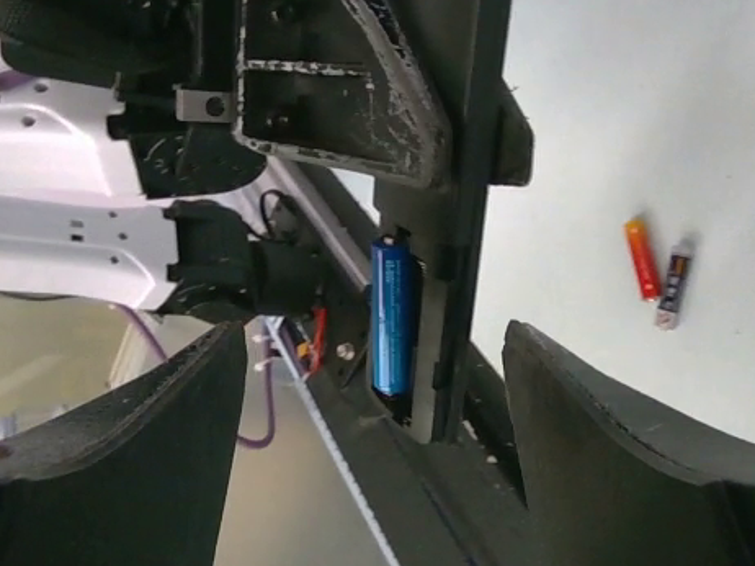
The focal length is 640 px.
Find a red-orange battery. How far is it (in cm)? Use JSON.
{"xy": [636, 228], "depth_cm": 33.7}
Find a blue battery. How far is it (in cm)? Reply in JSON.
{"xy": [393, 327], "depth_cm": 16.4}
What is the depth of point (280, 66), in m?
0.176
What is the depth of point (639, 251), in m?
0.334
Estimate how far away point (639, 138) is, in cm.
34.9
